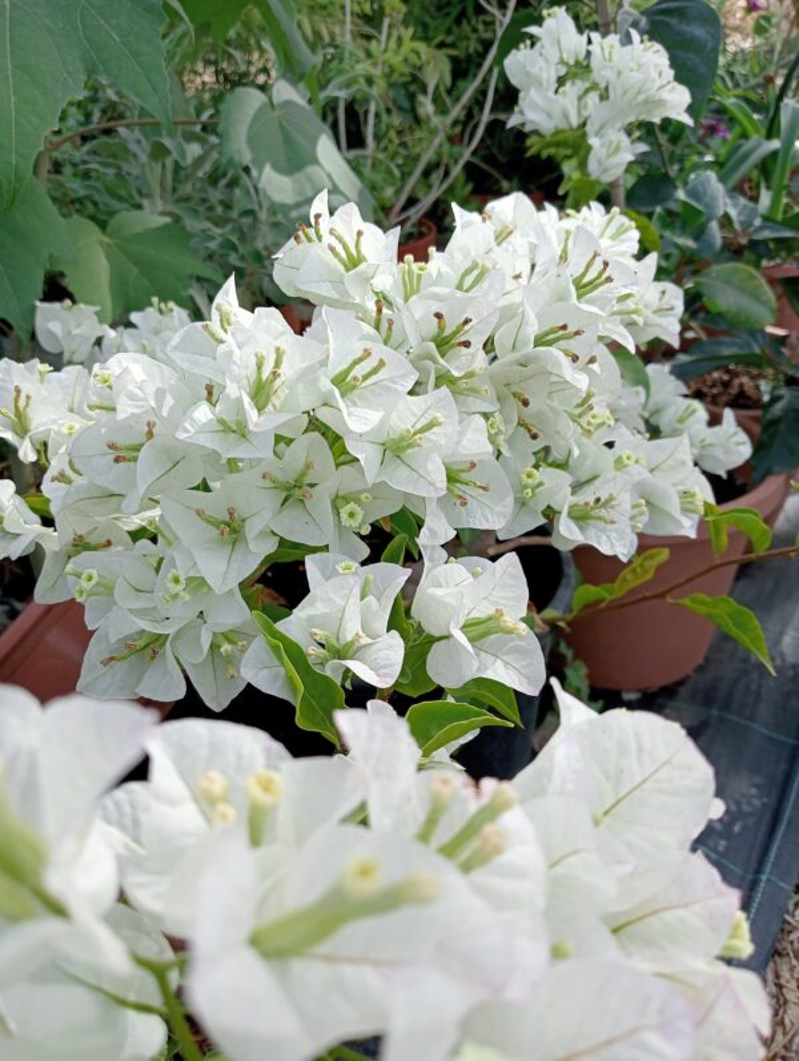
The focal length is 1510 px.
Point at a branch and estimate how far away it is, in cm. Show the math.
Location: (119, 125)
Edge pixels: (44, 141), (216, 117)
Span in pixels = √((216 − 44)² + (141 − 117)²) = 174 px
Real span ≈ 14.0 cm
Distance from the camera = focal length × real span / span in pixels = 1510 × 14.0 / 174 = 121.5 cm
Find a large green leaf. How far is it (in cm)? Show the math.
Location: (131, 262)
Edge pixels: (56, 262), (215, 269)
Span in pixels = √((215 − 56)² + (269 − 262)²) = 159 px
Real span ≈ 13.6 cm
Distance from the camera = focal length × real span / span in pixels = 1510 × 13.6 / 159 = 129.2 cm
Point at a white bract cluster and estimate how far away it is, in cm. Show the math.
Location: (594, 89)
Edge pixels: (508, 56), (691, 124)
Span in pixels = √((691 − 508)² + (124 − 56)²) = 195 px
Real span ≈ 16.0 cm
Distance from the camera = focal length × real span / span in pixels = 1510 × 16.0 / 195 = 123.9 cm
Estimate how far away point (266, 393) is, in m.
0.85
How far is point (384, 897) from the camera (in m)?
0.62
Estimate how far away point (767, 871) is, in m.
1.28
